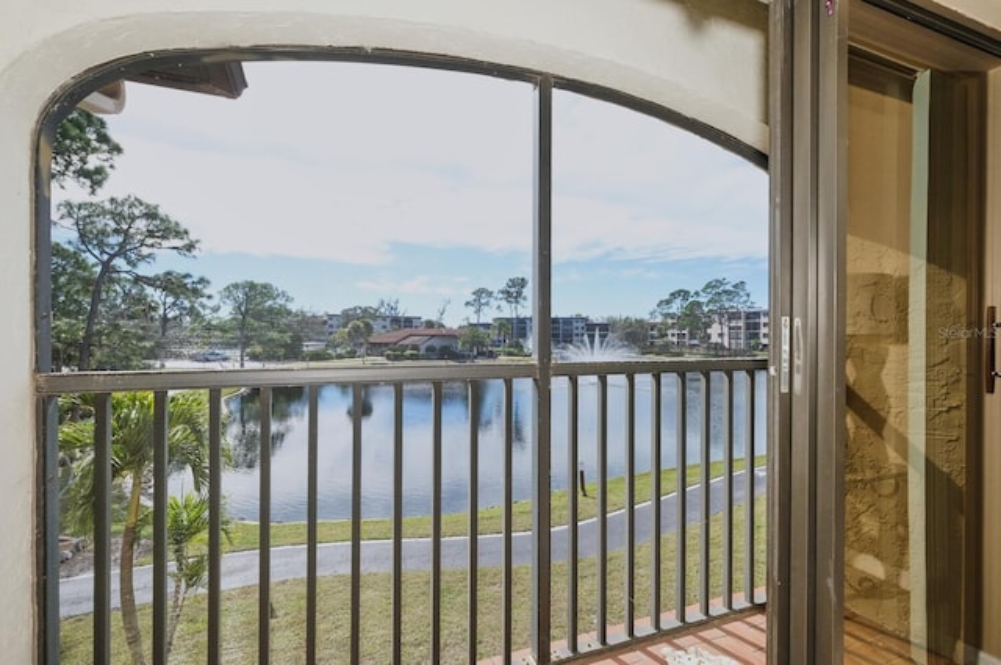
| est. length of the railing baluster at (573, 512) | 0.95 meters |
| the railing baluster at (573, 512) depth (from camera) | 2.03 meters |
